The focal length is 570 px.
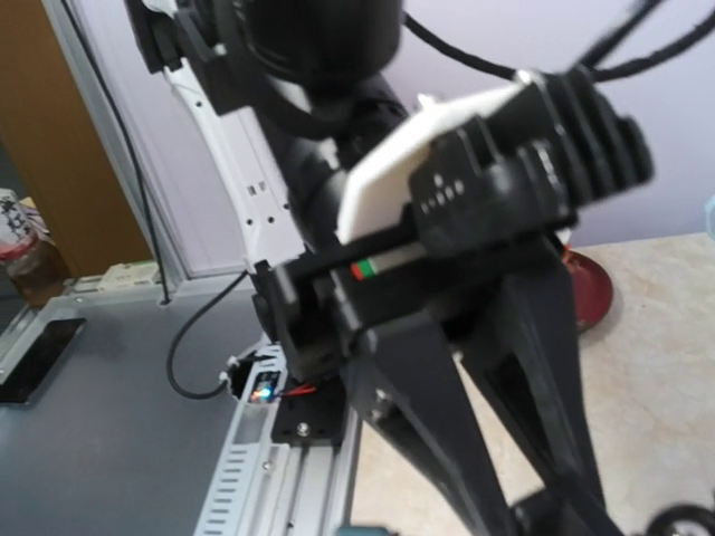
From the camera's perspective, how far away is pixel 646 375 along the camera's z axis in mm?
483

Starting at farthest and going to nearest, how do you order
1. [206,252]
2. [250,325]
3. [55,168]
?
[55,168]
[206,252]
[250,325]

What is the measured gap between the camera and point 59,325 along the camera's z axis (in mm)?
769

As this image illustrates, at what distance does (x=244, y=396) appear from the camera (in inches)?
23.02

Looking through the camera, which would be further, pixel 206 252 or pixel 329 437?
pixel 206 252

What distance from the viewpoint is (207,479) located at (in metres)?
0.500

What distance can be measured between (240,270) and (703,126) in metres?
0.625

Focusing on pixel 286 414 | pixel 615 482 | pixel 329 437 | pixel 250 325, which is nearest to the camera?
pixel 615 482

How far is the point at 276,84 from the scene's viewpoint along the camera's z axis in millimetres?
193

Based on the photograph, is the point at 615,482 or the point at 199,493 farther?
the point at 199,493

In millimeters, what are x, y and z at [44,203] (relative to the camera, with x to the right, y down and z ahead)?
(-860, -180, 1473)

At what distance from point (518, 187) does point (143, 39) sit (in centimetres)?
43.5

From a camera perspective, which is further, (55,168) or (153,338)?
(55,168)

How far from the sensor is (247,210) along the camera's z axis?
468 millimetres

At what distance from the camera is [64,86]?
1236mm

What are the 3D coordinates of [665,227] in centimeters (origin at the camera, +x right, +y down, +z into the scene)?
(40.9, -5.3, 68.6)

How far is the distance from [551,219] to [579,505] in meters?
0.099

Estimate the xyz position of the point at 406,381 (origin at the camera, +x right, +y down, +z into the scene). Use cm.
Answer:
(1.5, 3.0, 15.0)

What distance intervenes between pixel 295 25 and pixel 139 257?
1450mm

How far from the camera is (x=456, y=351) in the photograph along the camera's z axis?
209 mm

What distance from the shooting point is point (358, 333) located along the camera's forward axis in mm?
155

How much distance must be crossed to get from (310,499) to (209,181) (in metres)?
0.431

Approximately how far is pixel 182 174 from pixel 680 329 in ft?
2.008
